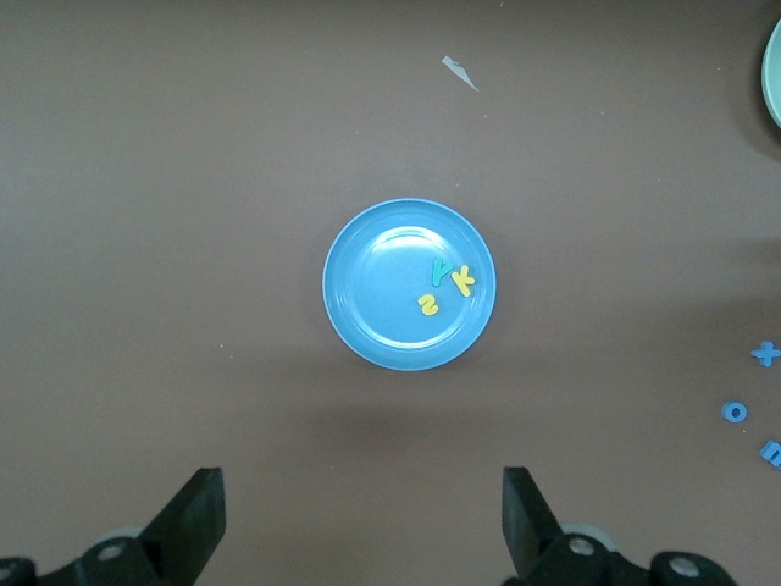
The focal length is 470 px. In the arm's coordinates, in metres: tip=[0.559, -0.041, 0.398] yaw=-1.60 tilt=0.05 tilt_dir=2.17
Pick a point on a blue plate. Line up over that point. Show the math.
Blue plate: at (405, 304)
Spot straight below the gripper: (398, 311)
Gap right in the picture ≈ 0.009 m
Gap up in the picture ≈ 0.009 m
Picture right, in the arm's axes = (cos(yaw), sin(yaw)) = (cos(-1.60), sin(-1.60)) = (-0.029, -1.000)
Picture up, in the arm's axes = (-sin(yaw), cos(yaw)) = (1.000, -0.029)
Move = gap right × picture right + gap up × picture up = 0.009 × (-0.029, -1.000) + 0.009 × (1.000, -0.029) = (0.009, -0.009) m
New position = tip + move = (0.559, -0.041) + (0.009, -0.009) = (0.568, -0.050) m
Distance to move = √(0.009² + (-0.009)²) = 0.013 m
Lined up before moving (within 0.02 m)? 0.013 < 0.02, so yes
